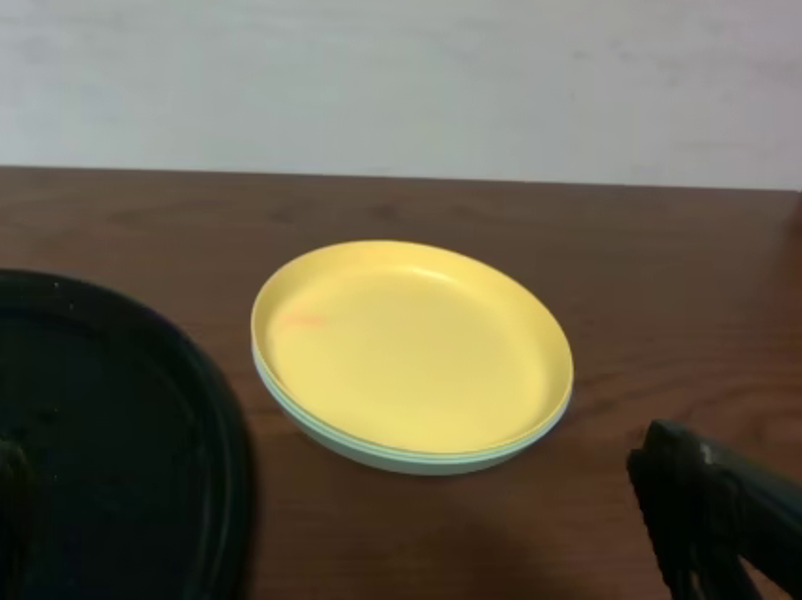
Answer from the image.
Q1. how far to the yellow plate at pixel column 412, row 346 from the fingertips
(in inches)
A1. roughly 11.4 in

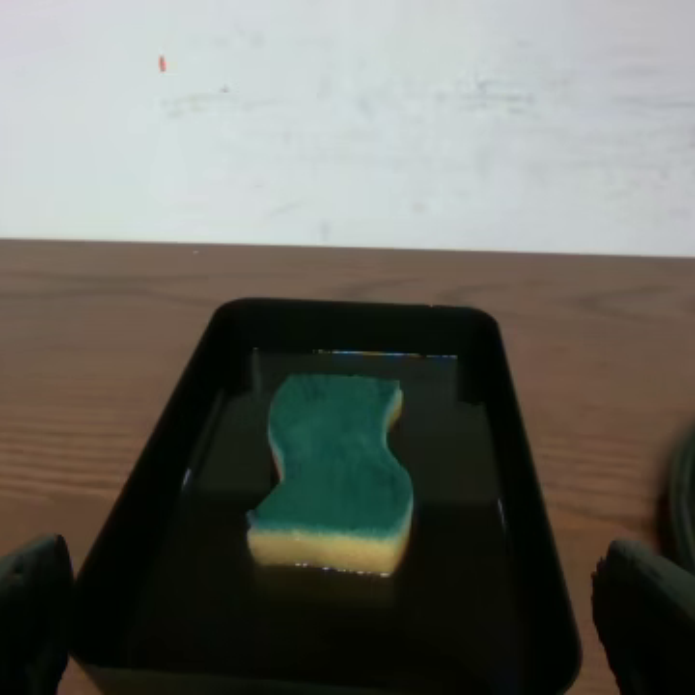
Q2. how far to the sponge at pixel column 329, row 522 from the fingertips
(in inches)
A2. roughly 7.3 in

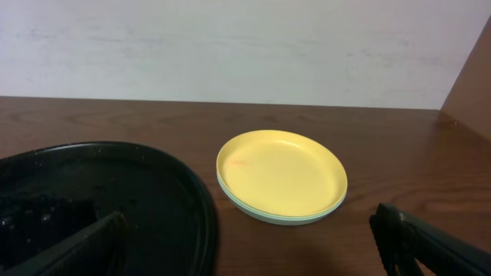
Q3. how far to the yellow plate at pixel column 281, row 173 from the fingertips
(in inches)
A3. roughly 11.3 in

